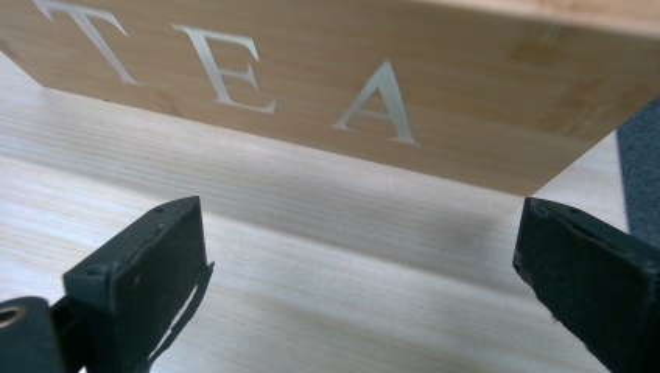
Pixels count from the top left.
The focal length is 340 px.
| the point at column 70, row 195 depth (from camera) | 13.8 centimeters |
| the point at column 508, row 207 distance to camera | 12.9 centimeters |
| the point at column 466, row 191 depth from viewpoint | 13.3 centimeters |
